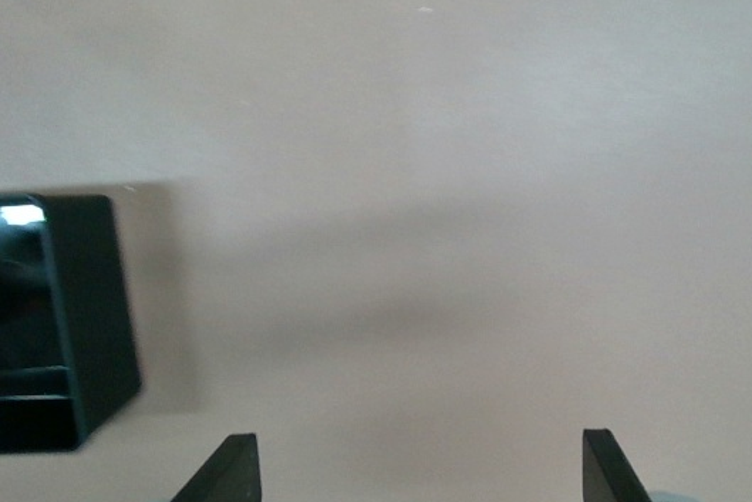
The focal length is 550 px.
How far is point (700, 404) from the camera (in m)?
0.55
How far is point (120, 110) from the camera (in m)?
0.55
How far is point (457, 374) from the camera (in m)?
0.57
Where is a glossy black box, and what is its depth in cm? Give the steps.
Position in the image: (67, 349)
Edge pixels: (70, 196), (70, 448)
Apparent span = 448 − 196 = 252 px
Actual span ≈ 23.7 cm
Depth = focal length × actual span / apparent span = 550 × 23.7 / 252 = 51.7 cm
